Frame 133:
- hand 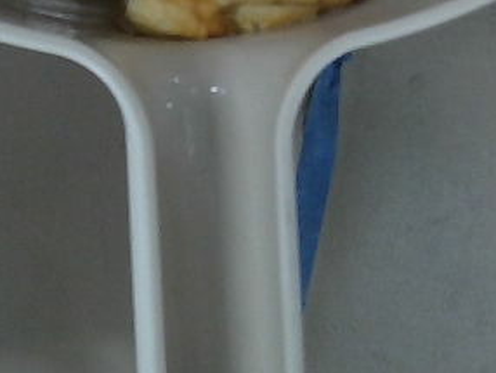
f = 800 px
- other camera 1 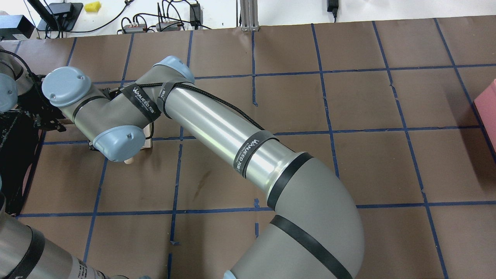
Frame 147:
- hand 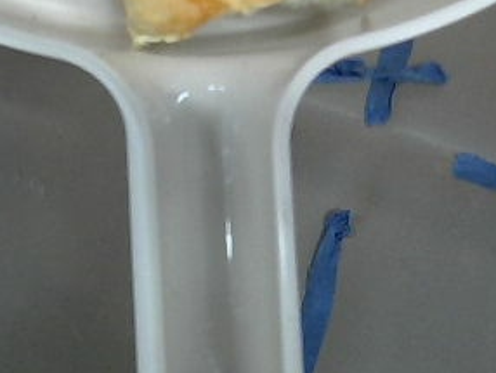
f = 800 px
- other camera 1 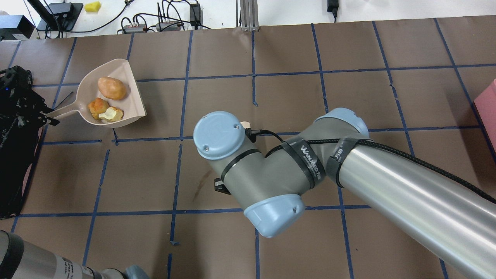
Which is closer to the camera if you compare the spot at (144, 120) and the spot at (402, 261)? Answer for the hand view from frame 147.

The spot at (144, 120)

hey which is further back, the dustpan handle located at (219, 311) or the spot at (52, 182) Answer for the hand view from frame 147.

The spot at (52, 182)

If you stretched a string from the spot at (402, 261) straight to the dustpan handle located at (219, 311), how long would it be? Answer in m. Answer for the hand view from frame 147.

0.136m

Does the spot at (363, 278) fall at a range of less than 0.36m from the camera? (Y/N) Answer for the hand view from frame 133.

Y

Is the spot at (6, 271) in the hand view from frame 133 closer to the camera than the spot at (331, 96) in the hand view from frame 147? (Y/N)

Y

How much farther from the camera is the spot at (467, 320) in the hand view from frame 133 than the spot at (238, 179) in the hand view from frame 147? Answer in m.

0.085m

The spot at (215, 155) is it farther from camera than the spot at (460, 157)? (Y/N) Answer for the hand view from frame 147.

N

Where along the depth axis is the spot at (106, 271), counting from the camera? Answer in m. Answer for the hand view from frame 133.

0.214m

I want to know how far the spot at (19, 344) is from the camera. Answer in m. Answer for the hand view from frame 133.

0.211m

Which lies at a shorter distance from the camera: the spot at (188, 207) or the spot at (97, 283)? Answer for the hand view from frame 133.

The spot at (188, 207)

